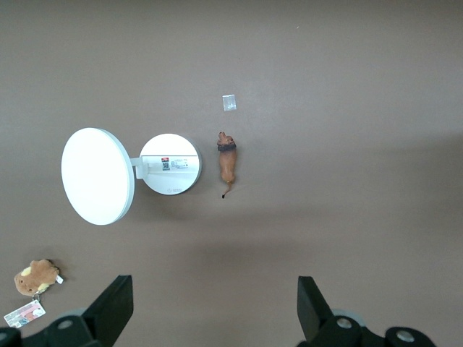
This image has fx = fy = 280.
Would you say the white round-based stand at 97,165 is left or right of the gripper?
left
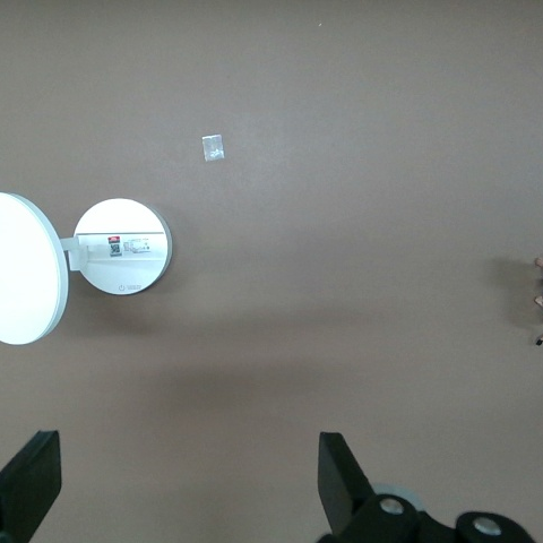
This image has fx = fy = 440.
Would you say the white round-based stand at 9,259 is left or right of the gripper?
left
